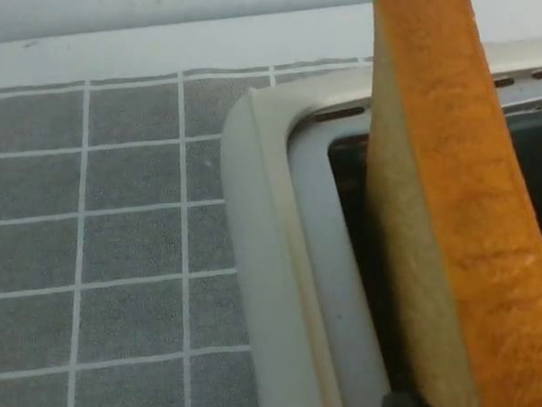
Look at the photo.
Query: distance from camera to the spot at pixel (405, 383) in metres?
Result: 0.181 m
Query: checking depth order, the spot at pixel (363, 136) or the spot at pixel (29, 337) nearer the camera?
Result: the spot at pixel (363, 136)
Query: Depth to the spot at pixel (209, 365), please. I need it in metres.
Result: 0.355 m
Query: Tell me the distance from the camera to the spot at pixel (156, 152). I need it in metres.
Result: 0.423 m
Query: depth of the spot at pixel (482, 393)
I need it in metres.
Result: 0.123 m
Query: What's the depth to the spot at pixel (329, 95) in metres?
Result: 0.222 m
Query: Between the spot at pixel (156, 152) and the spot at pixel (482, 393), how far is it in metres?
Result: 0.318 m
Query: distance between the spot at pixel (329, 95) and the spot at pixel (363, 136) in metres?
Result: 0.015 m
